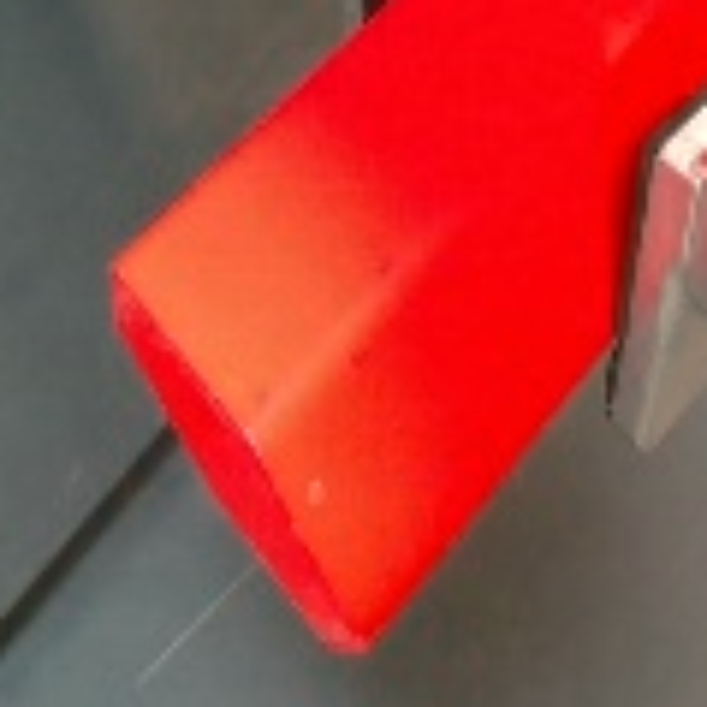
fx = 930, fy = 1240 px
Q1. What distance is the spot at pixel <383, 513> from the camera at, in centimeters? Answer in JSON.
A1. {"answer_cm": 11.7}

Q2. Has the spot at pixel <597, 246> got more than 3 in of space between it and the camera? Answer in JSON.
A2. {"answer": true}

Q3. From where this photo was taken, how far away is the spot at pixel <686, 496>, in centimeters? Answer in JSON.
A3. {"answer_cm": 18.8}

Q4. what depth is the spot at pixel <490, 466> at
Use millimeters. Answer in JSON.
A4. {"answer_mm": 128}

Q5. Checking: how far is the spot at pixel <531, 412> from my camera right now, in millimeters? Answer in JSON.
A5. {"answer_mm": 130}

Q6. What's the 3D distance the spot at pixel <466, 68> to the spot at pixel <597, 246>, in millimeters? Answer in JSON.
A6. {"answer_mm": 26}

